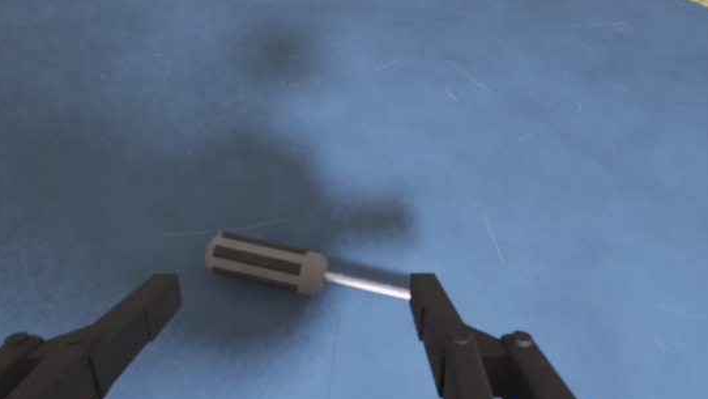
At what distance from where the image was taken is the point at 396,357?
0.17 meters

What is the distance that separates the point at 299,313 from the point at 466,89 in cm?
20.9

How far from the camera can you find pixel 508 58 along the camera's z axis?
0.32m

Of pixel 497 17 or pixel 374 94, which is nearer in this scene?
pixel 374 94

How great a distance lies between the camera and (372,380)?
0.16m

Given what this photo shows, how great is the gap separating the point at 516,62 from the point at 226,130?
23.6cm

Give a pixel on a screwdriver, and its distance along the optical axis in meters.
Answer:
[284, 267], 0.171 meters

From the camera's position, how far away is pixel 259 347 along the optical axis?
168 mm

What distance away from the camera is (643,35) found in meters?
0.35

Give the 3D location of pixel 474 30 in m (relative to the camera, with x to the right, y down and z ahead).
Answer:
(0.107, -0.149, 0.346)

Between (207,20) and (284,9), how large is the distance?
0.07 m

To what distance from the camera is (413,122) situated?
267 millimetres

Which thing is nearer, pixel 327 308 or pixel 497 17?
pixel 327 308

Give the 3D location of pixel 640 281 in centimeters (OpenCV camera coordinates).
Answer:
(14.9, 4.3, 19.9)

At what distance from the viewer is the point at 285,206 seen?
0.712 ft

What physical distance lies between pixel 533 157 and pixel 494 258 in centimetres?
8.7

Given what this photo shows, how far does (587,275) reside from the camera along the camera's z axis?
20.0 cm
